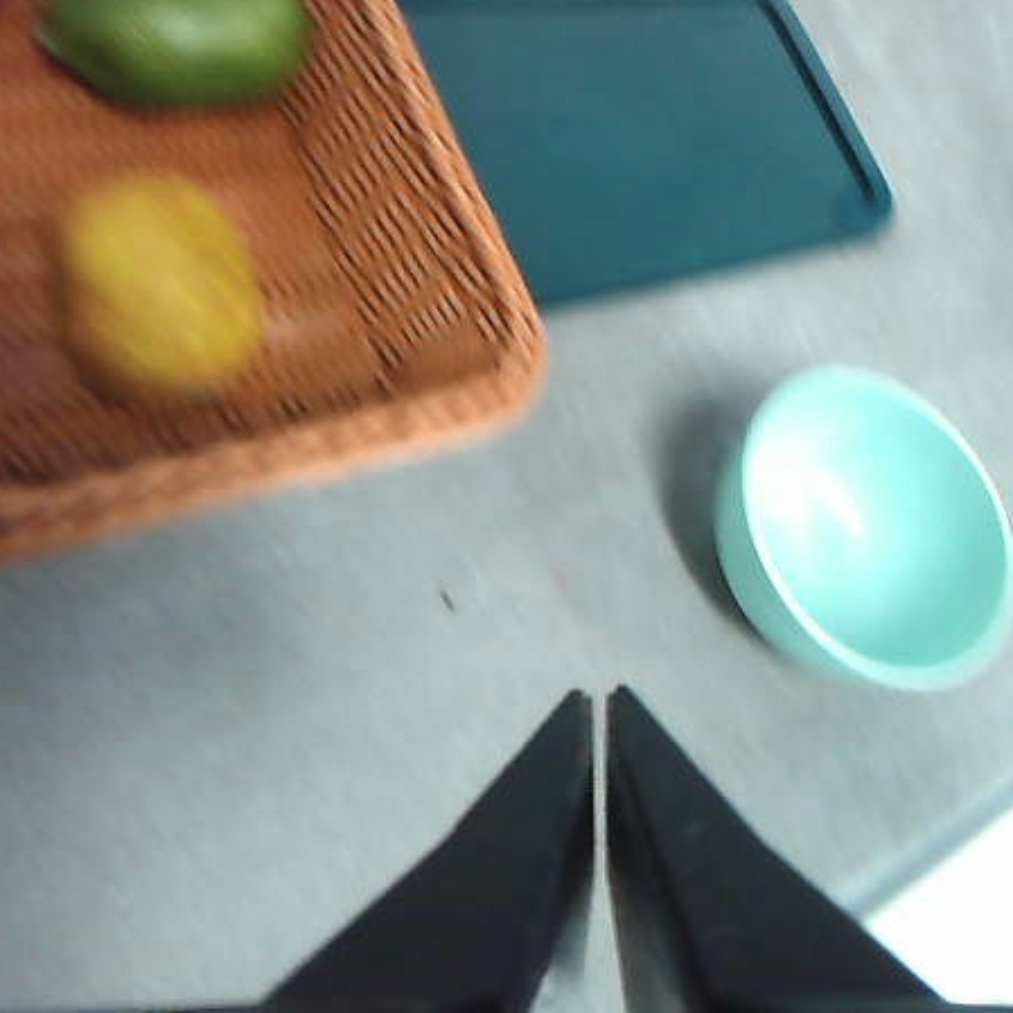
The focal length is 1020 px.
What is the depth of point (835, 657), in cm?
35.2
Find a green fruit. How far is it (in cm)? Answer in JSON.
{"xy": [174, 23], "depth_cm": 32.3}
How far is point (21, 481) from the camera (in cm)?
29.8
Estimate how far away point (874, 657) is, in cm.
38.1
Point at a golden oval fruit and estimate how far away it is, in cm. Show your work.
Position in the image: (159, 283)
Edges: (124, 178), (191, 403)
Size in the image = sqrt((191 - 124)^2 + (403 - 178)^2) = 235 px
Physical size ≈ 6.5 cm
Distance from the camera = focal length * physical size / size in the image = 1020 * 6.5 / 235 = 28.2 cm
